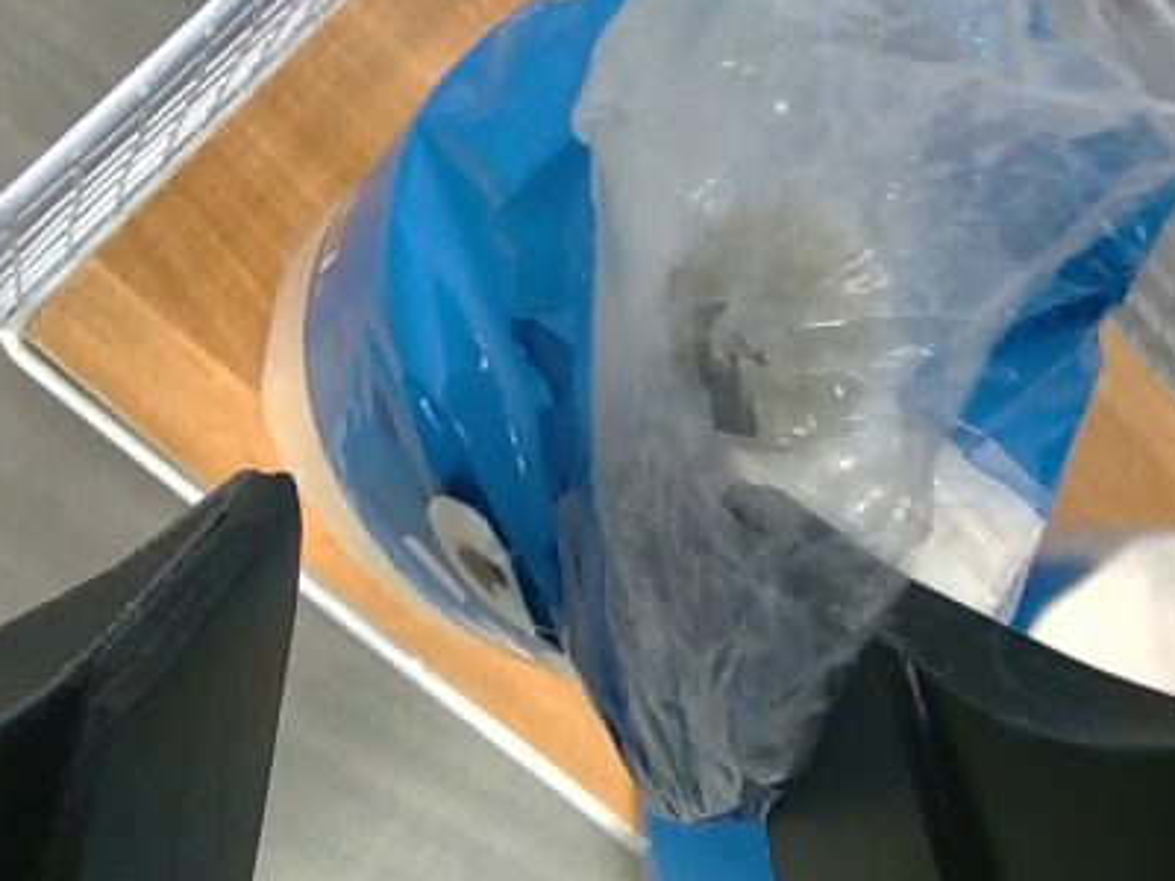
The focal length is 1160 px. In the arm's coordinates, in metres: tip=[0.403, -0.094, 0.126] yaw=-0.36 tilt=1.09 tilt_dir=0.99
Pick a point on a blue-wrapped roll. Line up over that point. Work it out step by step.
Blue-wrapped roll: at (477, 339)
Where the gripper would land: (511, 514)
Gap right in the picture ~ -0.018 m
Gap up in the picture ~ 0.016 m
Picture right, in the arm's axes = (cos(yaw), sin(yaw)) = (cos(-0.36), sin(-0.36)) = (0.936, -0.352)
Picture up, in the arm's axes = (-sin(yaw), cos(yaw)) = (0.352, 0.936)
Move = gap right * picture right + gap up * picture up = -0.018 * (0.936, -0.352) + 0.016 * (0.352, 0.936) = (-0.011, 0.021) m
Goal = tip + move = (0.403, -0.094) + (-0.011, 0.021) = (0.392, -0.073) m
Length of the move = sqrt((-0.011)**2 + 0.021**2) = 0.024 m
Lined up before moving (within 0.02 m)? 0.024 >= 0.02, so no
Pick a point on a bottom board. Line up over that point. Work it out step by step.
Bottom board: at (230, 221)
Where the gripper would land: (511, 514)
Gap right in the picture ~ -0.023 m
Gap up in the picture ~ 0.064 m
Picture right, in the arm's axes = (cos(yaw), sin(yaw)) = (cos(-0.36), sin(-0.36)) = (0.936, -0.352)
Picture up, in the arm's axes = (-sin(yaw), cos(yaw)) = (0.352, 0.936)
Move = gap right * picture right + gap up * picture up = -0.023 * (0.936, -0.352) + 0.064 * (0.352, 0.936) = (0.001, 0.068) m
Goal = tip + move = (0.403, -0.094) + (0.001, 0.068) = (0.404, -0.026) m
Length of the move = sqrt(0.001**2 + 0.068**2) = 0.068 m
Lined up before moving (within 0.02 m)? 0.068 >= 0.02, so no
